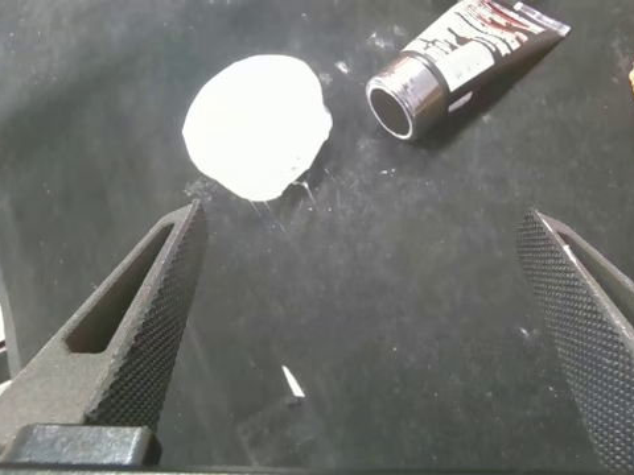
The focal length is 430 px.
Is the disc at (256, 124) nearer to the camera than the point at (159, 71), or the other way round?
The disc at (256, 124).

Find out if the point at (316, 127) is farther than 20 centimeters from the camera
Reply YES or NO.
YES.

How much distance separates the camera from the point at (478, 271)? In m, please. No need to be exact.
Approximately 0.25 meters.

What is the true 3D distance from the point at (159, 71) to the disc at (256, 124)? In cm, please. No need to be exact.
Approximately 17 centimeters.

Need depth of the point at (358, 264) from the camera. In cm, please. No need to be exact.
Approximately 27 centimeters.

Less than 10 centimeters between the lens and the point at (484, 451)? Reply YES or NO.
NO.

